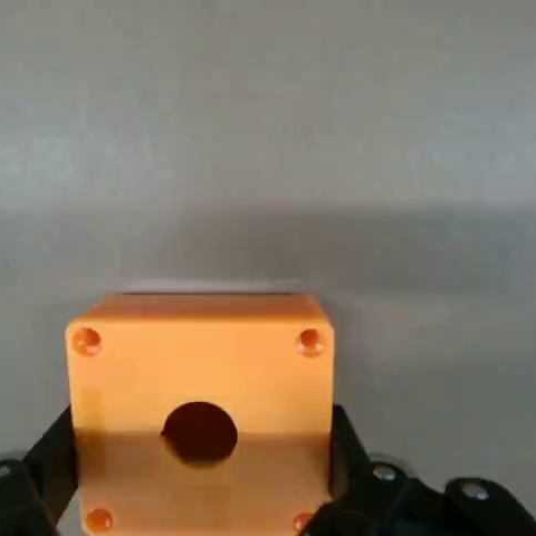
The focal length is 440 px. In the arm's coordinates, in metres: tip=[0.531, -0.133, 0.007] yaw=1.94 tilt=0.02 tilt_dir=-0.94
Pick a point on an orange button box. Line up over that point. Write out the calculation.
Orange button box: at (200, 369)
Spot straight below the gripper: (209, 414)
Offset right in the image ~ 0.000 m
Offset up in the image ~ 0.029 m
Image right, in the arm's axes = (cos(yaw), sin(yaw)) = (cos(1.94), sin(1.94)) = (-0.361, 0.933)
Image up, in the arm's axes = (-sin(yaw), cos(yaw)) = (-0.933, -0.361)
Move = offset right * image right + offset up * image up = 0.000 * (-0.361, 0.933) + 0.029 * (-0.933, -0.361) = (-0.027, -0.010) m
New position = tip + move = (0.531, -0.133) + (-0.027, -0.010) = (0.504, -0.143) m
Length of the move = sqrt((-0.027)**2 + (-0.010)**2) = 0.029 m
Lined up before the move (within 0.02 m)? 0.029 >= 0.02, so no
